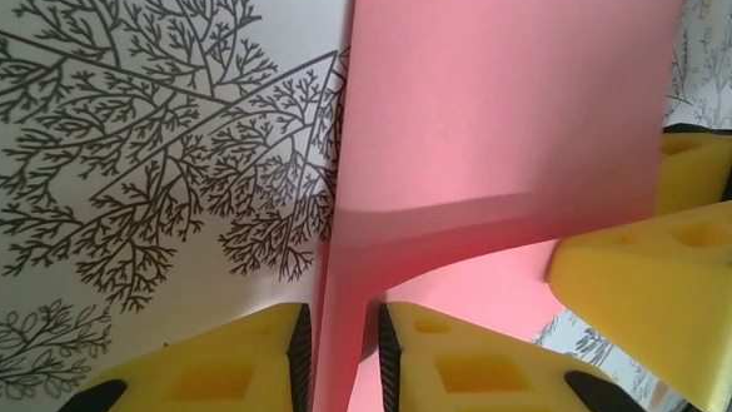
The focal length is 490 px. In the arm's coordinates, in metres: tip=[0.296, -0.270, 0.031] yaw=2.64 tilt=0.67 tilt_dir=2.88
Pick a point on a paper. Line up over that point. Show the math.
Paper: at (519, 33)
Going straight down, the gripper lands at: (300, 287)
Gap right in the picture ≈ 0.061 m
Gap up in the picture ≈ 0.051 m
Picture right, in the arm's axes = (cos(yaw), sin(yaw)) = (cos(2.64), sin(2.64)) = (-0.877, 0.481)
Picture up, in the arm's axes = (-sin(yaw), cos(yaw)) = (-0.481, -0.877)
Move = gap right * picture right + gap up * picture up = 0.061 * (-0.877, 0.481) + 0.051 * (-0.481, -0.877) = (-0.078, -0.015) m
Target = tip + move = (0.296, -0.270) + (-0.078, -0.015) = (0.218, -0.285) m
Distance to move = sqrt((-0.078)^2 + (-0.015)^2) = 0.079 m
Lined up before the move (within 0.02 m)? 0.079 >= 0.02, so no
